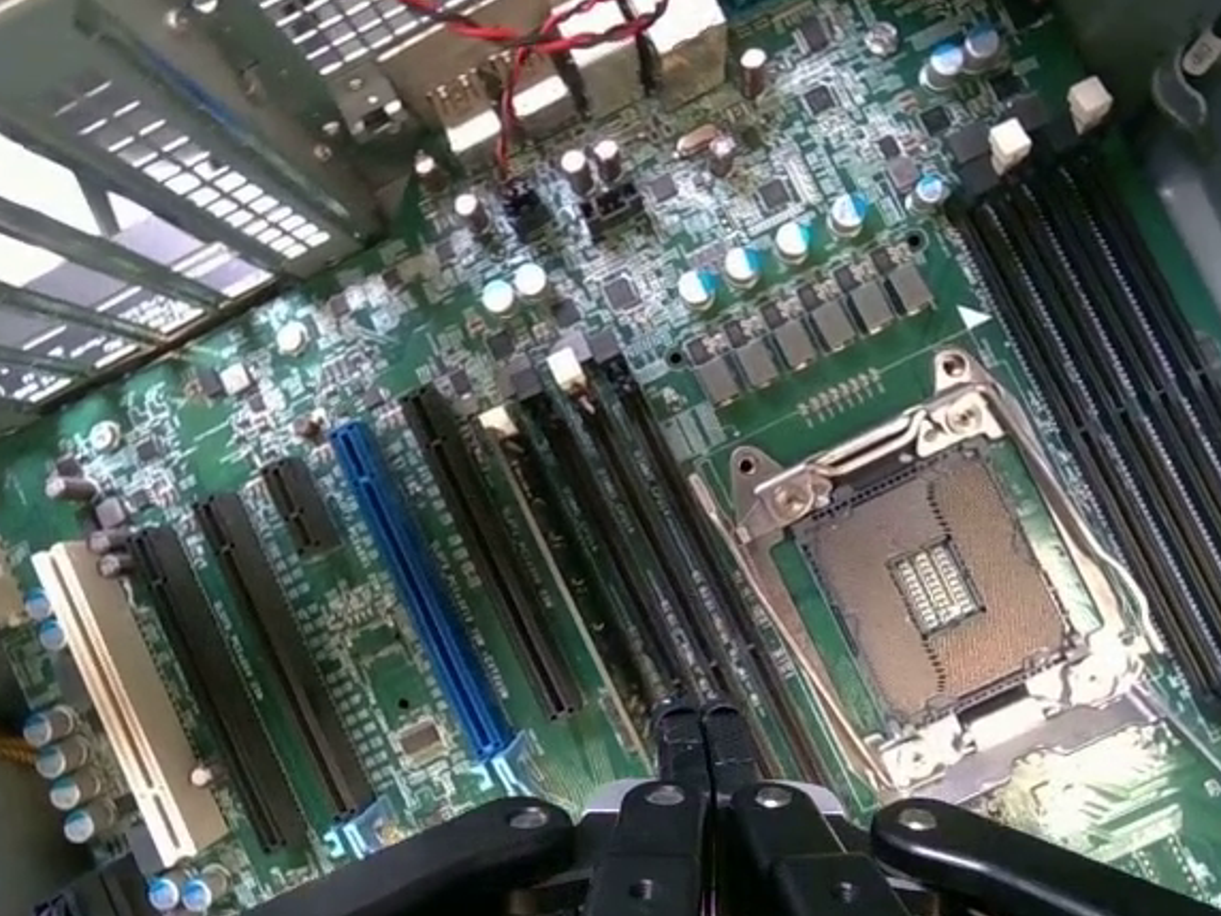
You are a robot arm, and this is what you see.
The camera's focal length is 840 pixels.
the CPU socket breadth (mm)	76
